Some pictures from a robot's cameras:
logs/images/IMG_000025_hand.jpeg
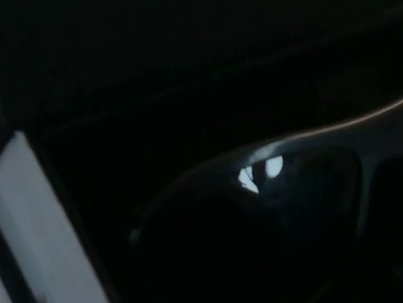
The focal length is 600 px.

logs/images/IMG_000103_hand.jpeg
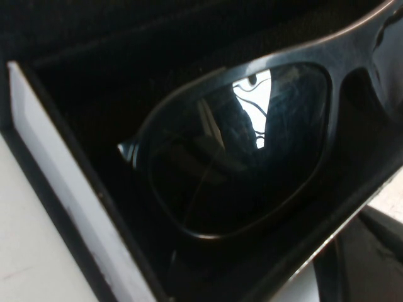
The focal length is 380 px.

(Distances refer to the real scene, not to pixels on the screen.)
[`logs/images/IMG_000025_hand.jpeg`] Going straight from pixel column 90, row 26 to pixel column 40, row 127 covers 0.019m.
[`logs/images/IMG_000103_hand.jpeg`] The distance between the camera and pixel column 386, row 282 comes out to 0.073m.
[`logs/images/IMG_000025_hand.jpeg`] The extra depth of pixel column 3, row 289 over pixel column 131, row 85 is 0.023m.
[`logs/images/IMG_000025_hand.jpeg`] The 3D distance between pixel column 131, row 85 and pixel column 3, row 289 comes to 0.056m.
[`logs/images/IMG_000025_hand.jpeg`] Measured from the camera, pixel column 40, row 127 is 0.096m away.
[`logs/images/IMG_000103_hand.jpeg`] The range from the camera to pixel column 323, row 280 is 0.102m.
